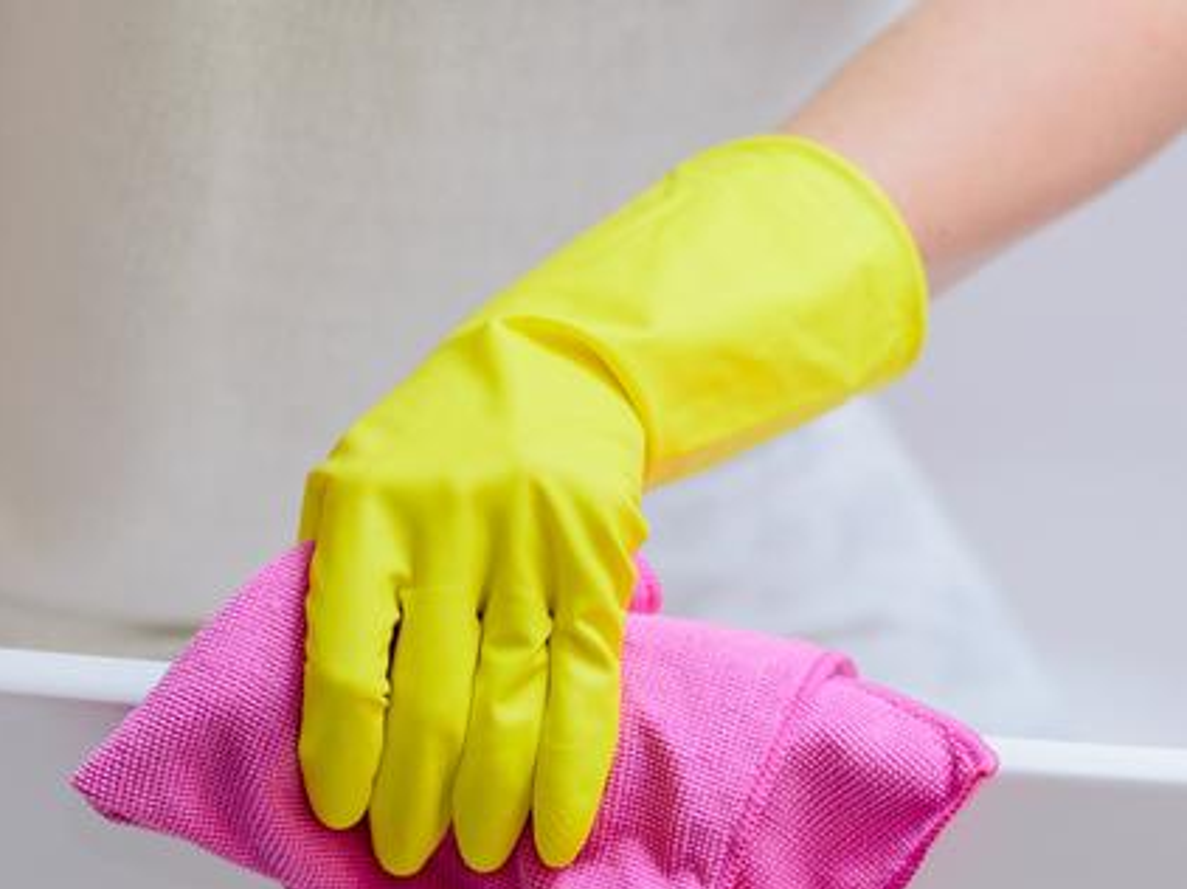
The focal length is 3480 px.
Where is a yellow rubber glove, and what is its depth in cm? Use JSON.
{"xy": [563, 482], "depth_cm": 96.3}
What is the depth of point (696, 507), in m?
1.38
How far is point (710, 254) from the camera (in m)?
1.06
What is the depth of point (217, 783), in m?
0.94
